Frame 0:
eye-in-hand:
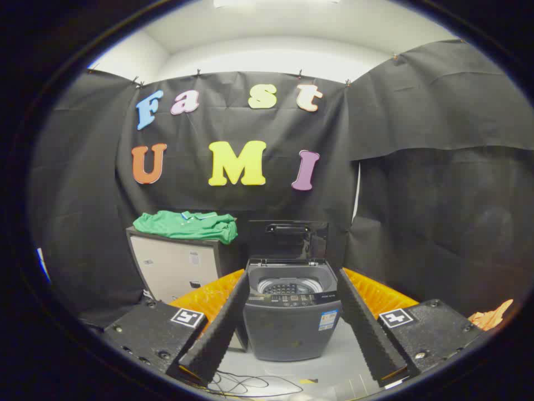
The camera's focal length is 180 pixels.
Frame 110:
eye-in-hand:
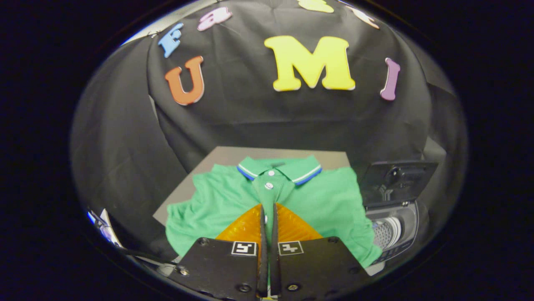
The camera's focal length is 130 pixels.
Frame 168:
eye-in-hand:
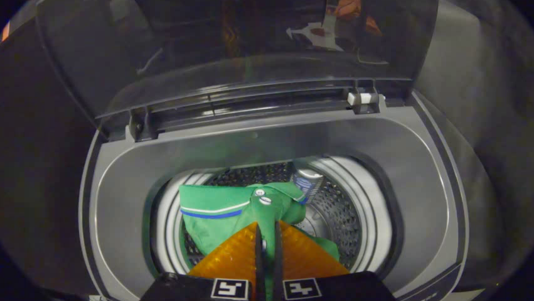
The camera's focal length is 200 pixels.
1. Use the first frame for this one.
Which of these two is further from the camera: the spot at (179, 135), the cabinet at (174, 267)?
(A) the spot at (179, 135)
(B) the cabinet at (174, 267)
A
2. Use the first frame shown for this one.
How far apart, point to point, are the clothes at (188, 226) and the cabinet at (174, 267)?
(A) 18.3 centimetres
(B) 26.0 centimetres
A
